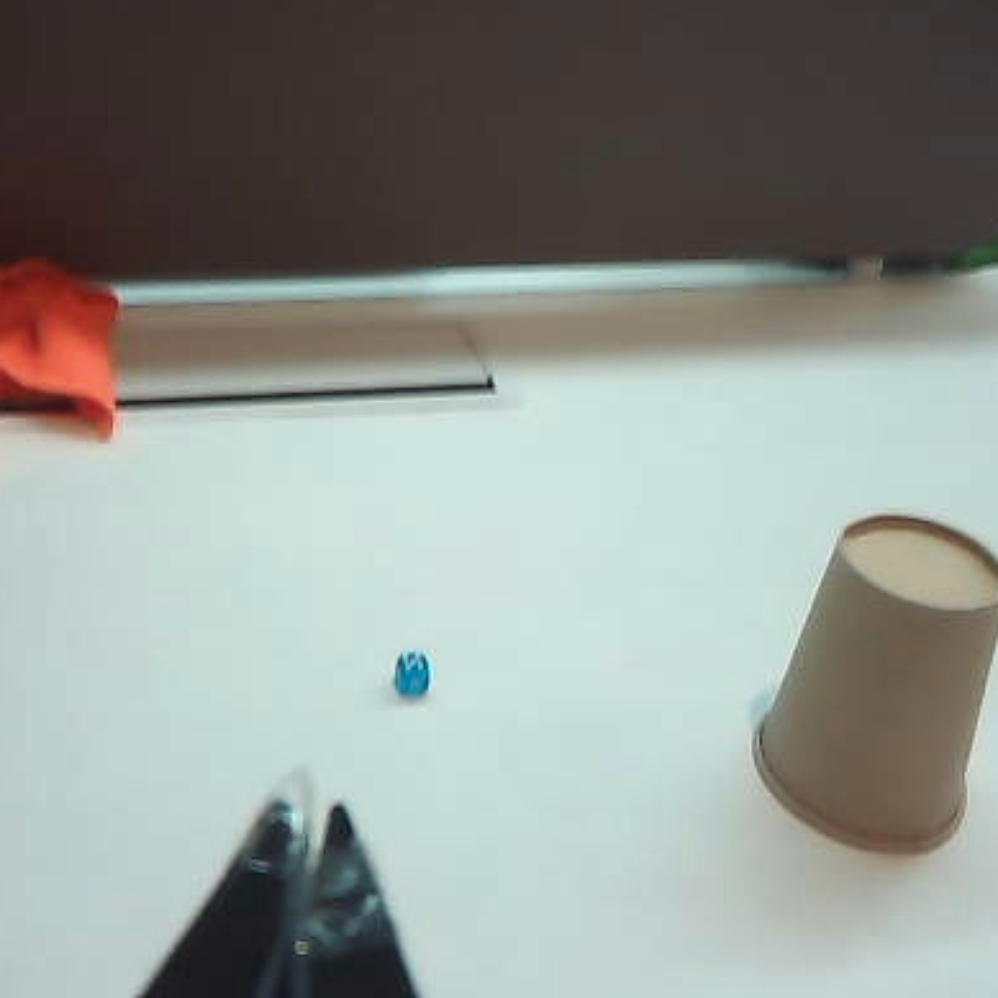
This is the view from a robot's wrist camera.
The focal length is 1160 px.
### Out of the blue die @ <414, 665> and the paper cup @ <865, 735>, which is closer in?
The paper cup.

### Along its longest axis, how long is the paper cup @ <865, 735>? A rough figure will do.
112 mm.

